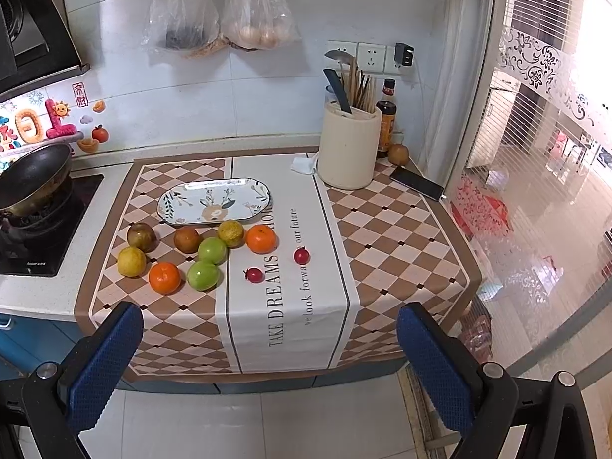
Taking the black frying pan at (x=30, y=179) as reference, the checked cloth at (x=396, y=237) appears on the right side in the photo.
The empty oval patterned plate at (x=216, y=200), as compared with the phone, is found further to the left in the image.
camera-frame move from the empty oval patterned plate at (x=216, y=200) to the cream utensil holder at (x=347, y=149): 32.0 centimeters right, 12.2 centimeters up and 4.7 centimeters back
